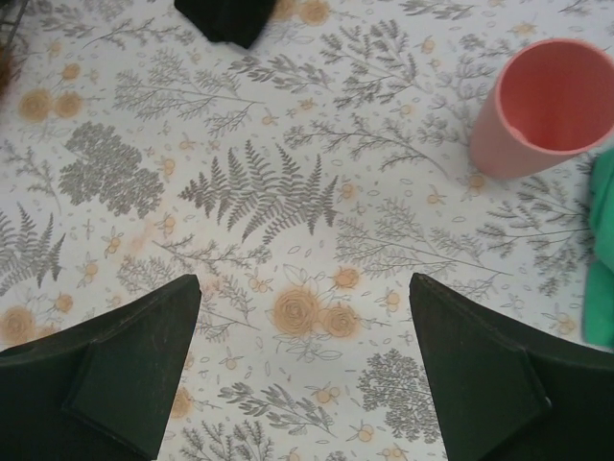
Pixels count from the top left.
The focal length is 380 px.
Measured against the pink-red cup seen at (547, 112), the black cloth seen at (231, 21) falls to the left in the image.
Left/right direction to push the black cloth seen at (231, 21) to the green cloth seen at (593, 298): right.
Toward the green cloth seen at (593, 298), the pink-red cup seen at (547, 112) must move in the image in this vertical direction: down.
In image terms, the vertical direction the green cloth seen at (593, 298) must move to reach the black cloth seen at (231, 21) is up.
